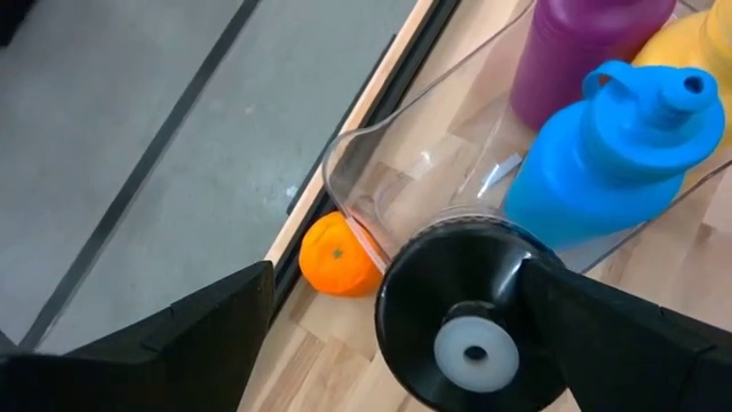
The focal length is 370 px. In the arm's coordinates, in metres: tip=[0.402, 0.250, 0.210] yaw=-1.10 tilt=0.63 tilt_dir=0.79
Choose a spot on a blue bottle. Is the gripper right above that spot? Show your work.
Blue bottle: at (606, 161)
Where the gripper would land: (407, 276)
Gap right in the image ≈ 0.079 m
Gap up in the image ≈ 0.049 m
Image right, in the arm's axes = (cos(yaw), sin(yaw)) = (cos(-1.10), sin(-1.10)) = (0.454, -0.891)
Image up, in the arm's axes = (-sin(yaw), cos(yaw)) = (0.891, 0.454)
Move = gap right · image right + gap up · image up = 0.079 · (0.454, -0.891) + 0.049 · (0.891, 0.454) = (0.080, -0.048) m
New position = tip + move = (0.402, 0.250) + (0.080, -0.048) = (0.482, 0.202) m
Distance to move = √(0.080² + (-0.048)²) = 0.093 m
Lined up (within 0.02 m)? 0.093 ≥ 0.02, so no
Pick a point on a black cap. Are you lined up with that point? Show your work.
Black cap: at (430, 288)
Where the gripper would land: (407, 276)
Gap right in the image ≈ 0.007 m
Gap up in the image ≈ -0.004 m
Image right, in the arm's axes = (cos(yaw), sin(yaw)) = (cos(-1.10), sin(-1.10)) = (0.454, -0.891)
Image up, in the arm's axes = (-sin(yaw), cos(yaw)) = (0.891, 0.454)
Move = gap right · image right + gap up · image up = 0.007 · (0.454, -0.891) + (-0.004) · (0.891, 0.454) = (0.000, -0.008) m
New position = tip + move = (0.402, 0.250) + (0.000, -0.008) = (0.402, 0.242) m
Distance to move = √(0.000² + (-0.008)²) = 0.008 m
Lined up (within 0.02 m)? 0.008 < 0.02, so yes
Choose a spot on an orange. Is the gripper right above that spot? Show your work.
Orange: at (333, 254)
Where the gripper would land: (407, 276)
Gap right in the image ≈ -0.079 m
Gap up in the image ≈ 0.029 m
Image right, in the arm's axes = (cos(yaw), sin(yaw)) = (cos(-1.10), sin(-1.10)) = (0.454, -0.891)
Image up, in the arm's axes = (-sin(yaw), cos(yaw)) = (0.891, 0.454)
Move = gap right · image right + gap up · image up = -0.079 · (0.454, -0.891) + 0.029 · (0.891, 0.454) = (-0.010, 0.084) m
New position = tip + move = (0.402, 0.250) + (-0.010, 0.084) = (0.392, 0.334) m
Distance to move = √((-0.010)² + 0.084²) = 0.085 m
Lined up (within 0.02 m)? 0.085 ≥ 0.02, so no
